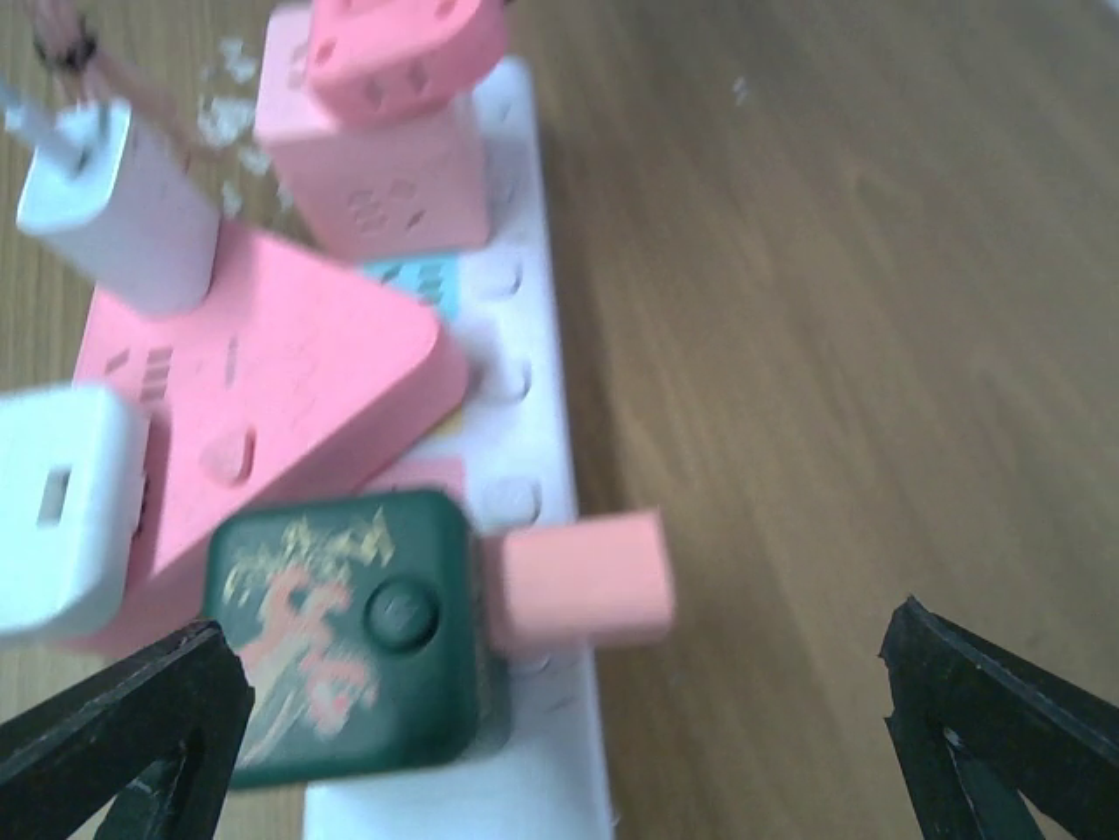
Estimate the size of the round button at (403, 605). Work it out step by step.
Physical size ~ 1.4 cm
Edges: (403, 580), (403, 651)
Apparent size = 651 - 580 = 71 px
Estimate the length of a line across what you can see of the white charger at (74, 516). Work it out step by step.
Physical size ~ 6.2 cm
Edges: (74, 385), (74, 636)
Apparent size = 636 - 385 = 251 px
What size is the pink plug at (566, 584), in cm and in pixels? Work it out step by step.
Physical size ~ 4.1 cm
Edges: (487, 592), (672, 575)
Apparent size = sqrt((672 - 487)**2 + (592 - 575)**2) = 186 px
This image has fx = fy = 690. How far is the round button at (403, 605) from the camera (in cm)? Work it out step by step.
Depth = focal length * physical size / apparent size = 690 * 1.4 / 71 = 13.6 cm
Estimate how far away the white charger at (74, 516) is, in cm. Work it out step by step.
Depth = focal length * physical size / apparent size = 690 * 6.2 / 251 = 17.0 cm
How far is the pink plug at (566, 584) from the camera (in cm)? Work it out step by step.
Depth = focal length * physical size / apparent size = 690 * 4.1 / 186 = 15.2 cm
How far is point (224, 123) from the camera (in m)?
0.314
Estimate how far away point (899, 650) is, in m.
0.092
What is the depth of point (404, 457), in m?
0.216
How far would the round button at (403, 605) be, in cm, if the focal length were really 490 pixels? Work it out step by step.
Depth = focal length * physical size / apparent size = 490 * 1.4 / 71 = 9.7 cm
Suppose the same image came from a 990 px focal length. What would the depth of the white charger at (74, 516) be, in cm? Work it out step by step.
Depth = focal length * physical size / apparent size = 990 * 6.2 / 251 = 24.5 cm
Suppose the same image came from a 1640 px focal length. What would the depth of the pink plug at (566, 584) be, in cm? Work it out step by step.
Depth = focal length * physical size / apparent size = 1640 * 4.1 / 186 = 36.2 cm
